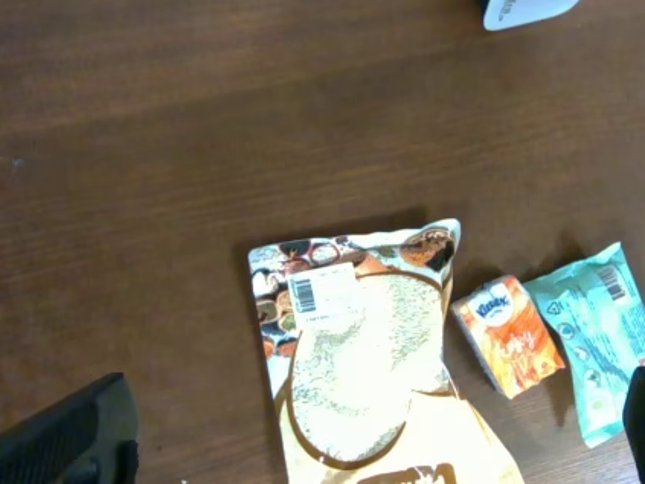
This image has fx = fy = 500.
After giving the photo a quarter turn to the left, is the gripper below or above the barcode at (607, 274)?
below
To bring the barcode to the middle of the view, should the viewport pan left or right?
right
